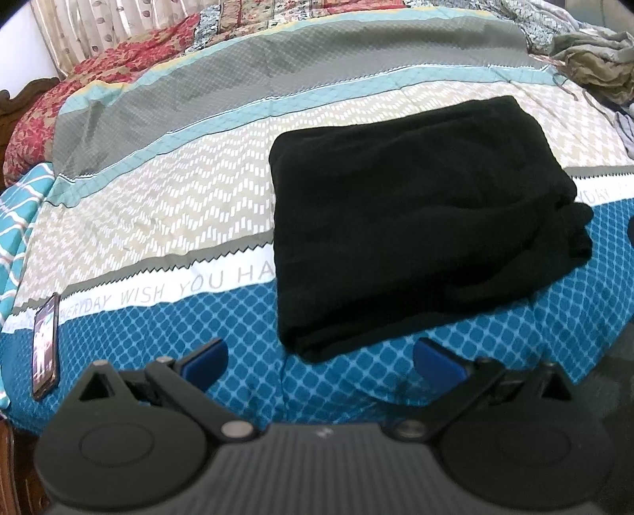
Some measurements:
Input: Hey, which is nearer the camera, the bed at (x=166, y=206) or the black pants at (x=420, y=222)?
Output: Out of the bed at (x=166, y=206) and the black pants at (x=420, y=222), closest to the camera is the black pants.
Input: Hey, which is nearer the camera, the spot at (x=474, y=231) or the spot at (x=565, y=281)?
Output: Out of the spot at (x=474, y=231) and the spot at (x=565, y=281), closest to the camera is the spot at (x=474, y=231).
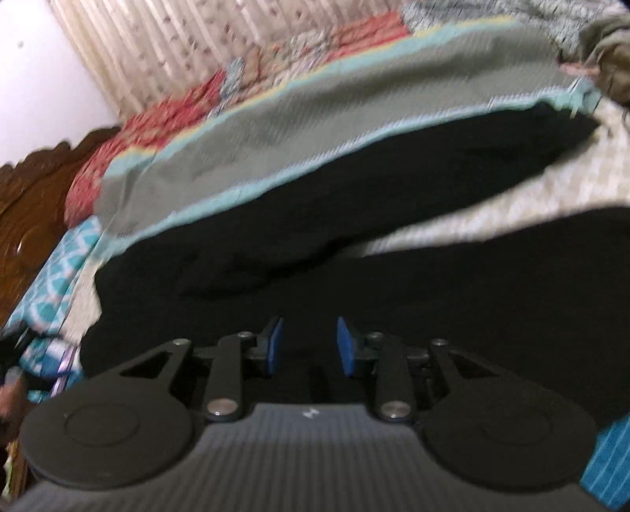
Input: Hey, which is nearer the camera, the grey blanket at (x=275, y=130) or the cream sheet at (x=511, y=204)?
Output: Out of the grey blanket at (x=275, y=130) and the cream sheet at (x=511, y=204), closest to the camera is the cream sheet.
Input: Hey, which is nearer the camera, the red patterned quilt at (x=176, y=114) or the pants at (x=354, y=221)?
Output: Out of the red patterned quilt at (x=176, y=114) and the pants at (x=354, y=221), closest to the camera is the pants.
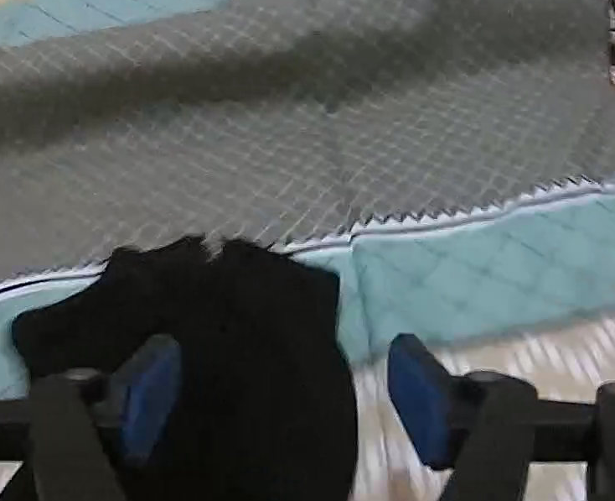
Input: Hey, which is nearer the camera, the spot at (x=168, y=111) or the spot at (x=359, y=349)?
Output: Out of the spot at (x=168, y=111) and the spot at (x=359, y=349), closest to the camera is the spot at (x=359, y=349).
Input: Hey, which is nearer the camera, the spot at (x=390, y=258) or the spot at (x=493, y=390)?
Output: Out of the spot at (x=390, y=258) and the spot at (x=493, y=390), closest to the camera is the spot at (x=493, y=390).
